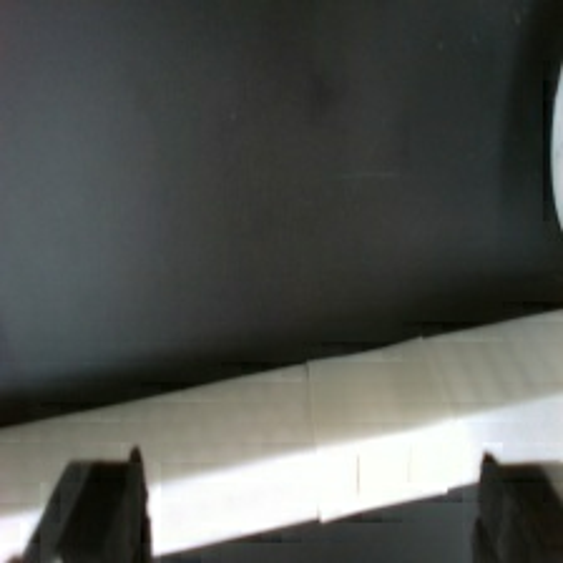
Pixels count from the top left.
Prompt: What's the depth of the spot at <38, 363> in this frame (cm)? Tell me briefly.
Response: In this image, the depth of the spot at <38, 363> is roughly 16.1cm.

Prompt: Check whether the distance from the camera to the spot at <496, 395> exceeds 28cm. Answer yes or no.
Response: No

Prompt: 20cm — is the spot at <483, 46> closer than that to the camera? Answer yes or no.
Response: Yes

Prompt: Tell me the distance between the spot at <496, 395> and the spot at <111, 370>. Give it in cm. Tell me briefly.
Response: Measured point to point, the spot at <496, 395> and the spot at <111, 370> are 15.5cm apart.

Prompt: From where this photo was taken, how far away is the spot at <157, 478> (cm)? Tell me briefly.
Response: In this image, the depth of the spot at <157, 478> is roughly 14.8cm.

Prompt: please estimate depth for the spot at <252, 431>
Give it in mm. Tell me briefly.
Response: Measured from the camera, the spot at <252, 431> is 156mm away.

